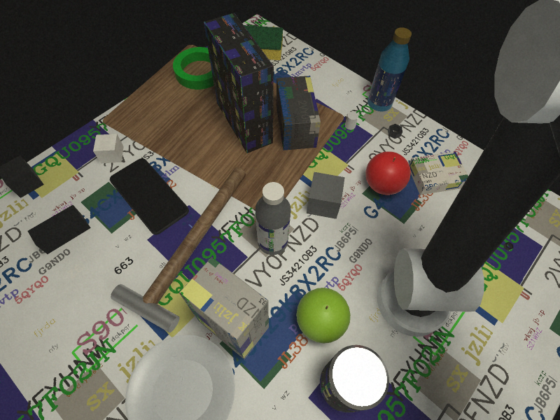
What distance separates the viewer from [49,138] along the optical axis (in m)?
1.81

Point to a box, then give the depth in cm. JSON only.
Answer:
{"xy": [241, 80], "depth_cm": 60.7}

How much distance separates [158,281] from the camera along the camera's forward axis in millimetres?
609

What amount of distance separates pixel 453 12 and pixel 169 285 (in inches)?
98.67

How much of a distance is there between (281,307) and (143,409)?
242 millimetres

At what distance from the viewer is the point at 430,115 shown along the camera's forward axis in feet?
6.36

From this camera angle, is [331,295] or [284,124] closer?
[331,295]

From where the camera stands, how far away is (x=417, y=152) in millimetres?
778

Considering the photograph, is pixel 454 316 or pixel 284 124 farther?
pixel 284 124

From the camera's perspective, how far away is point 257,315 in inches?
18.43

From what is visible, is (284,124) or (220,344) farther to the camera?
(284,124)

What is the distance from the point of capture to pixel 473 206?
14.98 inches

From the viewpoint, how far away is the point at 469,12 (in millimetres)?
2354

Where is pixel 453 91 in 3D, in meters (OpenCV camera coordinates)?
(0.913, -0.623, 2.023)

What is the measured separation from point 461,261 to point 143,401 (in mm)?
461

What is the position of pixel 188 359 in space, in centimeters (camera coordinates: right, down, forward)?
(-13.6, 22.3, 57.4)

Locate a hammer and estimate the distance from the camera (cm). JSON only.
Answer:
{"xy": [176, 262], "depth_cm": 62.6}

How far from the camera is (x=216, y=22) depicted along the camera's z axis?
2.173 ft

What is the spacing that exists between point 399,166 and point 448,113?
1.48 metres

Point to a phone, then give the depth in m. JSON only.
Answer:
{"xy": [149, 196], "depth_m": 0.706}

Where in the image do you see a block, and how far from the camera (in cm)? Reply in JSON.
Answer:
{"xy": [59, 229], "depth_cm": 63.6}
